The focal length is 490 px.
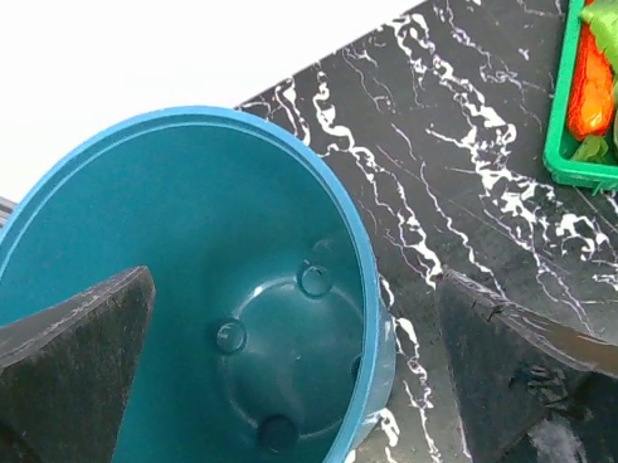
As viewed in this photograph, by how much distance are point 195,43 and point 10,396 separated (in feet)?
1.623

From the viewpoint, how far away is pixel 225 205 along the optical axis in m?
0.396

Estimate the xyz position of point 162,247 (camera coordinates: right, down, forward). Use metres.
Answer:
(-0.121, 0.013, 0.405)

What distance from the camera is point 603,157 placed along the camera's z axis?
1.474 feet

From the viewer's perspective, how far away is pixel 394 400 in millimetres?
464

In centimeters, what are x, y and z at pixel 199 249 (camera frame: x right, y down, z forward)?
(-9.9, 1.6, 44.0)

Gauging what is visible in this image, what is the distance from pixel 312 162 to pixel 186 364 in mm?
300

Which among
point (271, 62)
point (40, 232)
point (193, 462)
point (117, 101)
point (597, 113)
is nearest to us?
point (40, 232)

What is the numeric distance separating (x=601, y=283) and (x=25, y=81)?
57.4cm

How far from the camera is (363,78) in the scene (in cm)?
58.1

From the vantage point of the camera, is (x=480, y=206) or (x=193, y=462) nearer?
(x=193, y=462)

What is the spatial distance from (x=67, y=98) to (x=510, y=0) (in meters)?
0.505

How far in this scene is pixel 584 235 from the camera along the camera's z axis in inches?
18.12

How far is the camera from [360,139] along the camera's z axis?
1.829 ft

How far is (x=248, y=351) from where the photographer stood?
0.509 metres

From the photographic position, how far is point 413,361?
0.470 metres

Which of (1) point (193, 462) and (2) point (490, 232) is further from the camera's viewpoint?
(2) point (490, 232)

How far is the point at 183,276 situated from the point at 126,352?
0.323 m

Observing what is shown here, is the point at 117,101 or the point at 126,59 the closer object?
the point at 126,59

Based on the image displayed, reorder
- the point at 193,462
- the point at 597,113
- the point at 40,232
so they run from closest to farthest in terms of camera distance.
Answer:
the point at 40,232 < the point at 193,462 < the point at 597,113

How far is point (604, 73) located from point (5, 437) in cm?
51.9

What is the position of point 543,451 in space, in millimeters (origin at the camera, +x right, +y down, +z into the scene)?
(41, 39, 88)

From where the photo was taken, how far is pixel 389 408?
0.463 m
